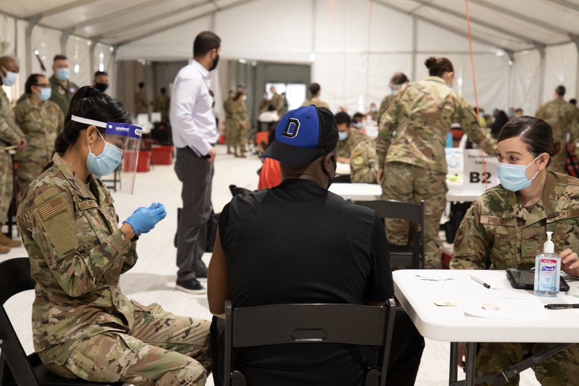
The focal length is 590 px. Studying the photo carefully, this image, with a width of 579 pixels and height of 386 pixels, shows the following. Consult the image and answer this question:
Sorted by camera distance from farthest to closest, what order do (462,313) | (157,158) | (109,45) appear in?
(109,45), (157,158), (462,313)

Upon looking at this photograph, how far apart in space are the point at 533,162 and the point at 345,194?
2.10 metres

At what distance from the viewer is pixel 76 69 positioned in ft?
43.0

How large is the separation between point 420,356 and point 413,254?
157 cm

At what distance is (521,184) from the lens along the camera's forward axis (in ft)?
7.34

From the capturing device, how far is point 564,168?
31.0ft

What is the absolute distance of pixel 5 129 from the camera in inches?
208

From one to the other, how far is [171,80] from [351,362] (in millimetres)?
21235

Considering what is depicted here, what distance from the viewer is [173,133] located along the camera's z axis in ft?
13.8

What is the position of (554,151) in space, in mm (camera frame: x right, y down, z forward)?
(1037, -161, 2309)

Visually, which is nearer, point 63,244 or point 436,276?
point 63,244

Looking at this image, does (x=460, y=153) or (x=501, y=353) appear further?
(x=460, y=153)

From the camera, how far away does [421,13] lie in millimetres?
16109

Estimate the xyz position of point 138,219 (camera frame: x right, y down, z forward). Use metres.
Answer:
(-0.49, 0.09, 1.92)

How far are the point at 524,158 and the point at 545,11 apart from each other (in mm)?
10812

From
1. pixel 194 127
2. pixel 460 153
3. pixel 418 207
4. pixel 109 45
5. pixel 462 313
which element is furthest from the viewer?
pixel 109 45

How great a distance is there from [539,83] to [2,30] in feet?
41.1

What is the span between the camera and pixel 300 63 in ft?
55.4

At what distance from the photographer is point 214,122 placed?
4.29 m

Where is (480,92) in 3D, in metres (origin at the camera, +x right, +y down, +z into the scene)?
(5.68, -3.00, 17.56)

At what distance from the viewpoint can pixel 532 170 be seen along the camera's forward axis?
2.25m

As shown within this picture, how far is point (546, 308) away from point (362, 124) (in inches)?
314

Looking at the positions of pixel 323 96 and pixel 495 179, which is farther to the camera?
pixel 323 96
